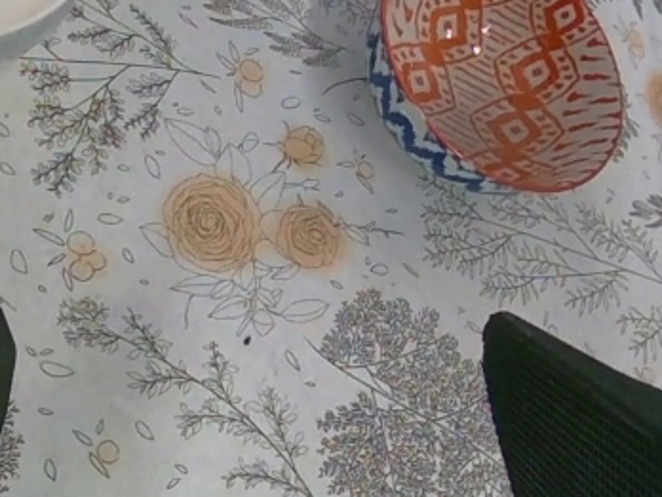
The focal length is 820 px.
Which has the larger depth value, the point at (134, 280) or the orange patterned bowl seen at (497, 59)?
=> orange patterned bowl seen at (497, 59)
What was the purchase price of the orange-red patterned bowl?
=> The photo cannot show that.
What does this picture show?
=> The picture shows two patterned bowls, one nested in the other, on a floral tablecloth, with parts of a dark gripper in view.
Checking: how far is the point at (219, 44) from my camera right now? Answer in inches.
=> 13.2
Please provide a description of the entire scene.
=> A light tablecloth printed with orange flowers and fine grey sprigs covers the surface. Near the top right, a bowl with an orange-red pattern rests tilted in a blue and white patterned one, while part of a white, rounded object is visible in the top left corner. Dark, textured gripper fingers enter the view from the lower right and the left edge.
